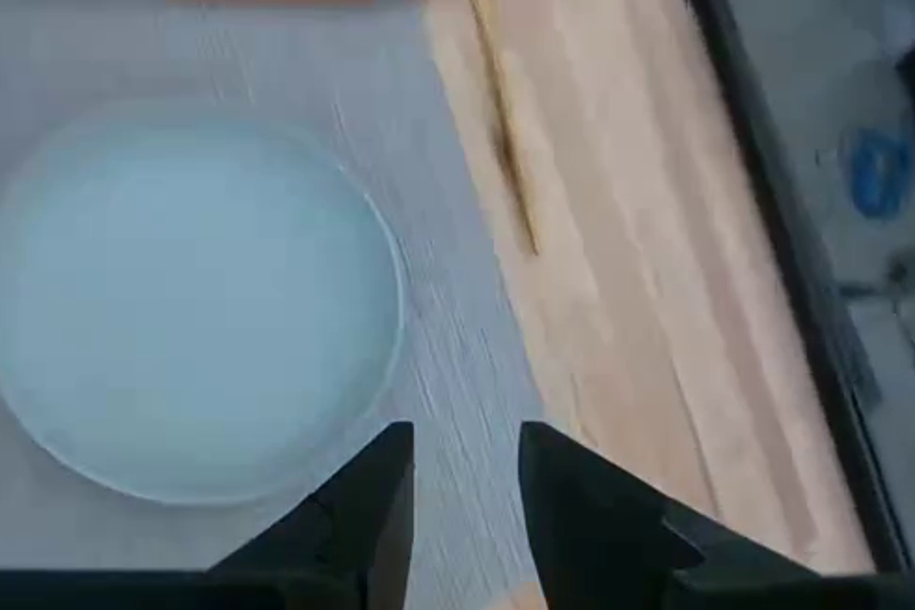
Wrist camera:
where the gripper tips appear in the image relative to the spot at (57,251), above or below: Below
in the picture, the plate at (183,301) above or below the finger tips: Above
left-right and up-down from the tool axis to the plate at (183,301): Left by 12.3 centimeters, then down by 3.3 centimeters
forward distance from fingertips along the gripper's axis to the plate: 19.5 centimeters
